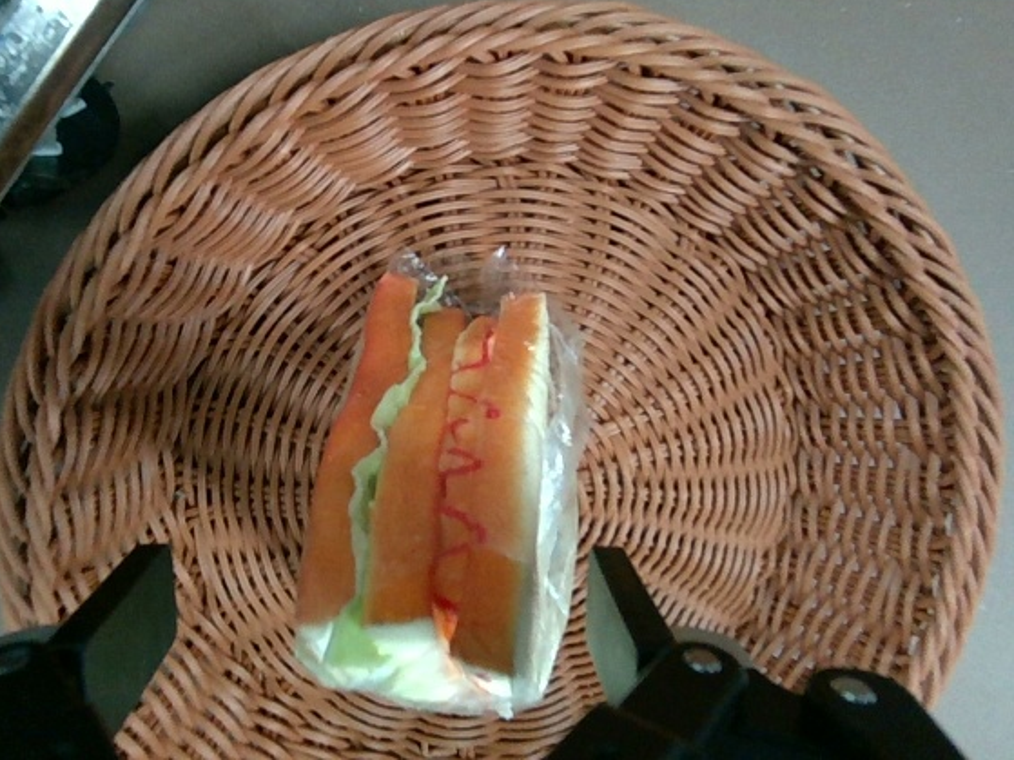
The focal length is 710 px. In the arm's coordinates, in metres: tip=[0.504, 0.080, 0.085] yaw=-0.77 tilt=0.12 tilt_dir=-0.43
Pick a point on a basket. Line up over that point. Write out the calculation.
Basket: at (789, 468)
Going straight down, the gripper lands at: (386, 559)
Gap right in the image ≈ 0.149 m
Gap up in the image ≈ -0.009 m (as if seen from straight overhead; perspective puts the point's pixel above the landing spot)
Image right, in the arm's axes = (cos(yaw), sin(yaw)) = (cos(-0.77), sin(-0.77)) = (0.718, -0.696)
Image up, in the arm's axes = (-sin(yaw), cos(yaw)) = (0.696, 0.718)
Move = gap right × image right + gap up × image up = 0.149 × (0.718, -0.696) + (-0.009) × (0.696, 0.718) = (0.101, -0.110) m
Goal = tip + move = (0.504, 0.080) + (0.101, -0.110) = (0.605, -0.030) m
Distance to move = √(0.101² + (-0.110)²) = 0.149 m
Lined up before moving (within 0.02 m)? 0.149 ≥ 0.02, so no
